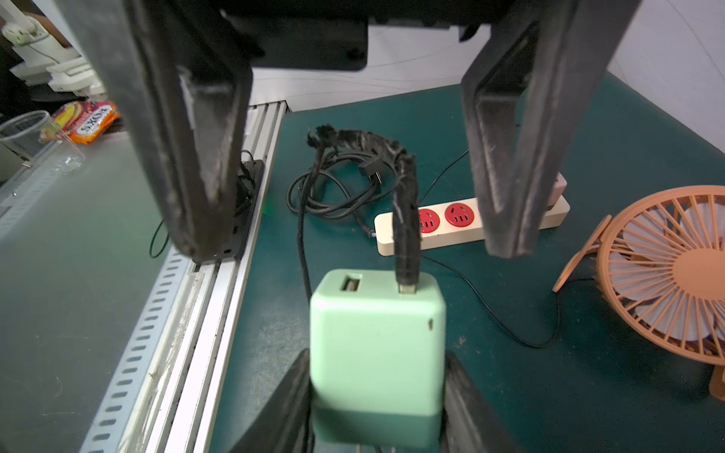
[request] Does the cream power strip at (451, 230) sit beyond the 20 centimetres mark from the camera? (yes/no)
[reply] yes
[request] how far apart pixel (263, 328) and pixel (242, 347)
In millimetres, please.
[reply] 27 millimetres
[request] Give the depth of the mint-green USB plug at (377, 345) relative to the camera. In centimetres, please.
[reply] 7 centimetres
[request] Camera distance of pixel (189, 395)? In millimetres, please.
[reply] 271 millimetres
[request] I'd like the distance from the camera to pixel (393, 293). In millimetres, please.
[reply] 79 millimetres
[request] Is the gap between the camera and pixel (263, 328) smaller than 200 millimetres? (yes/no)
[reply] no
